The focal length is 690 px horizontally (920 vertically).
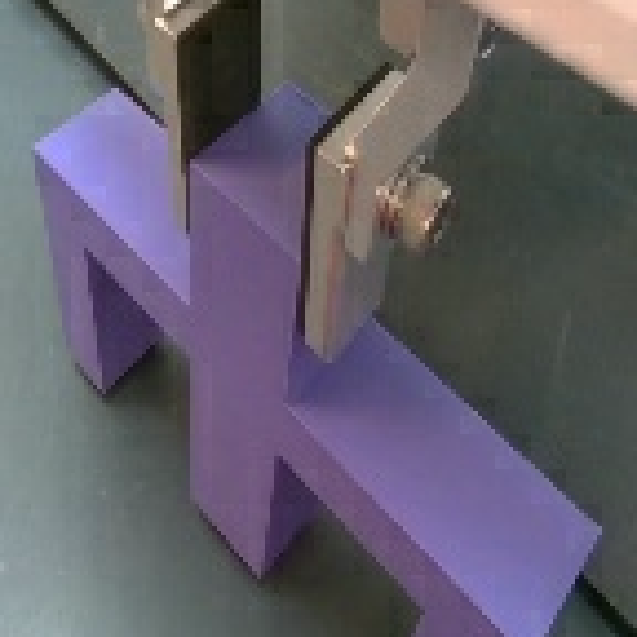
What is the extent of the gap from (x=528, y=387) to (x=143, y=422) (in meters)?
0.127

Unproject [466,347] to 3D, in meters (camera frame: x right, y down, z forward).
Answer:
(0.049, 0.008, 0.239)

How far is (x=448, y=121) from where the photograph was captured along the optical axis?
245 mm

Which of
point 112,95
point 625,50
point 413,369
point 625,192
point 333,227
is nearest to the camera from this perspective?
point 625,50

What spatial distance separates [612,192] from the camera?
224 mm

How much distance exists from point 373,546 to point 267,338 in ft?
0.138

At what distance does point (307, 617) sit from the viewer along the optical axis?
0.207 metres

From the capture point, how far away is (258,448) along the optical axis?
6.83 inches

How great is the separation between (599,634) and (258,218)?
160 mm

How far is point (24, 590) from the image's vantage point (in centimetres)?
19.5

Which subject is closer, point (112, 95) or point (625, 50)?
point (625, 50)

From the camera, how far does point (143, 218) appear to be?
177 mm

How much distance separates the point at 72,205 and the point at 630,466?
0.174 meters

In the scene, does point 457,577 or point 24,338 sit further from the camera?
point 24,338

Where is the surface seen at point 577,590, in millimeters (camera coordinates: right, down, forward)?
(83, 66, 229)

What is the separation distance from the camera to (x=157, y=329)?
240mm

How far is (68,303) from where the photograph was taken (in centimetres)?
21.6

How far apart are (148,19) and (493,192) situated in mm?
138

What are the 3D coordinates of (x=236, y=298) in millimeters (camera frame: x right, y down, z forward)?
(-18, -3, 150)

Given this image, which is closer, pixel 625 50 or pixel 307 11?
pixel 625 50

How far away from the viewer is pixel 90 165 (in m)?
0.185

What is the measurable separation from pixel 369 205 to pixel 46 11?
279mm

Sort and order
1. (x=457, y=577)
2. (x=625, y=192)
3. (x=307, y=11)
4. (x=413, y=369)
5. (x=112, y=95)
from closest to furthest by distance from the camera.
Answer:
(x=457, y=577), (x=413, y=369), (x=112, y=95), (x=625, y=192), (x=307, y=11)
